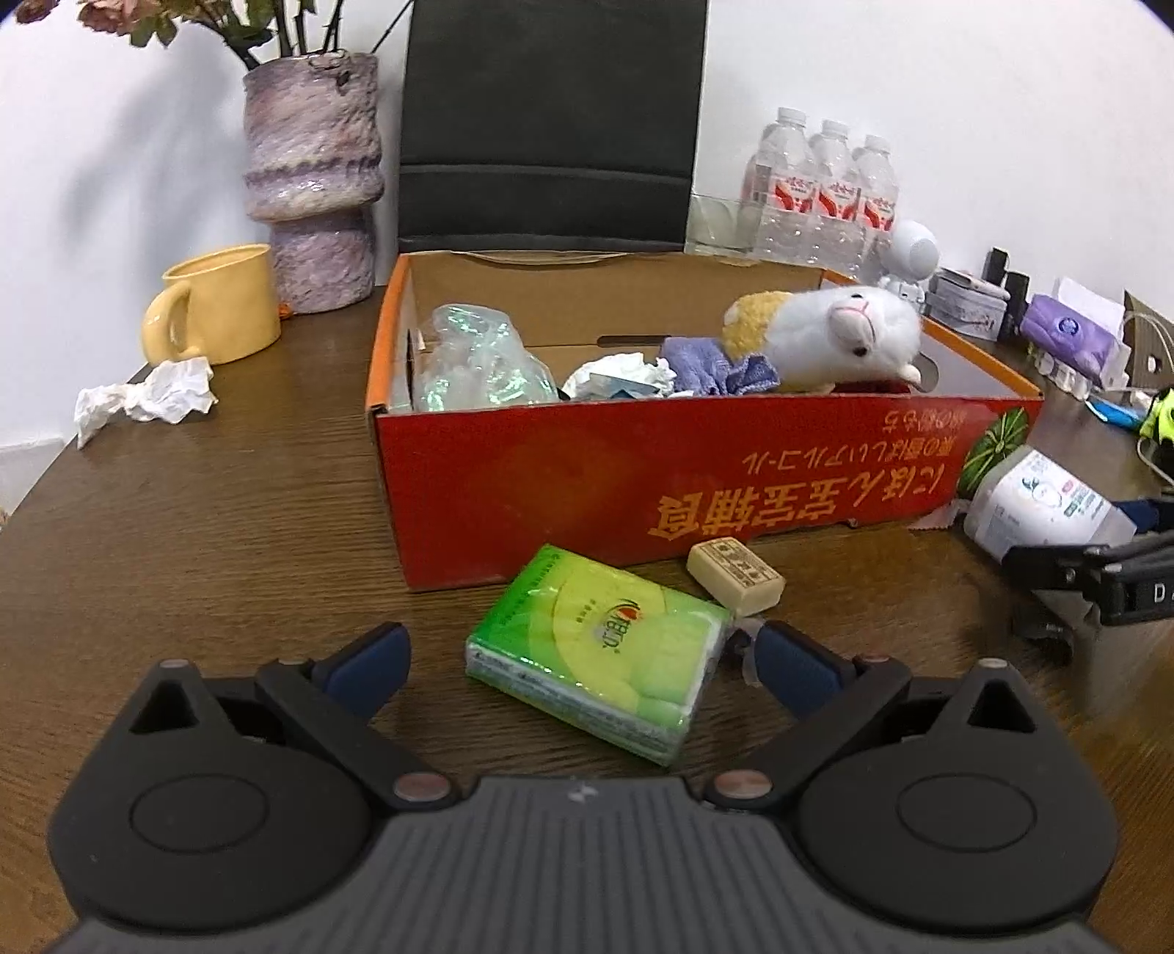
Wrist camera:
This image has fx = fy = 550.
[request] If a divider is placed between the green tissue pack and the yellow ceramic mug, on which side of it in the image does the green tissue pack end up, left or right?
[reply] right
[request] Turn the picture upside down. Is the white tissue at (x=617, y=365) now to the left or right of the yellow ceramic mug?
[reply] left
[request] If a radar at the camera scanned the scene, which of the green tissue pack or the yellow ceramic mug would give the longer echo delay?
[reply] the yellow ceramic mug
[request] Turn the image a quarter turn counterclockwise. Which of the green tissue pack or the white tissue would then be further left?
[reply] the white tissue
